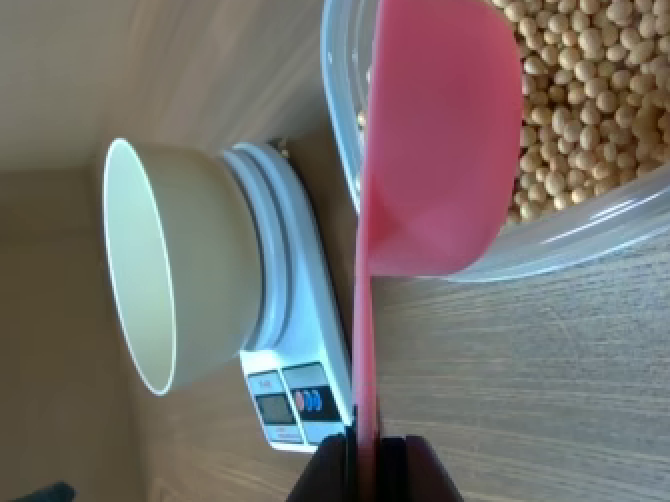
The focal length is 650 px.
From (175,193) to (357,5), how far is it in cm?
18.6

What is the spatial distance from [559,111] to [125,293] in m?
0.38

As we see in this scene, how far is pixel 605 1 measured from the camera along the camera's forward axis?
0.18 metres

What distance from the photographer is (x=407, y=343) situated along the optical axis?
0.35 meters

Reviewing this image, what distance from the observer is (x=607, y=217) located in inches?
5.59

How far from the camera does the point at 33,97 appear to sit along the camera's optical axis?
0.88 m

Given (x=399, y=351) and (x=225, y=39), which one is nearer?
(x=399, y=351)

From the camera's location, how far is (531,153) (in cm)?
21.0

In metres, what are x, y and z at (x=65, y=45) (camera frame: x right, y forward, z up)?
(-0.317, 0.776, 0.244)

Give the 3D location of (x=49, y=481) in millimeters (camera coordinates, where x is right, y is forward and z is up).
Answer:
(-455, 1076, -367)

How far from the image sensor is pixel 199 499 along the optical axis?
80.6 cm

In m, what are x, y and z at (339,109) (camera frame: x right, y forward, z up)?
(0.002, 0.233, 0.051)

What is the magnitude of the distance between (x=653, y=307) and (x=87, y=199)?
3.604ft

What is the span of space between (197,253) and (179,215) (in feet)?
0.08

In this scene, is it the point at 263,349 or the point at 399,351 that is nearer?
the point at 399,351

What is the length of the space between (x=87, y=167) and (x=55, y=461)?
492 mm

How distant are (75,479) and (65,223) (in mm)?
424

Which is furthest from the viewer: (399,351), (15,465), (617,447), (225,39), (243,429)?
(15,465)

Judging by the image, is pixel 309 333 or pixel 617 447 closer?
pixel 617 447

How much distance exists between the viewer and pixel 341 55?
23.1 centimetres

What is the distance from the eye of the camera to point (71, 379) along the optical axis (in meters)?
1.11

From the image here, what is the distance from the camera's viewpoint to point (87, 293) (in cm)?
114.4

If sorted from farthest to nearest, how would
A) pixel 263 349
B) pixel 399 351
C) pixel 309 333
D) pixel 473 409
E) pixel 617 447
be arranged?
pixel 263 349
pixel 309 333
pixel 399 351
pixel 473 409
pixel 617 447
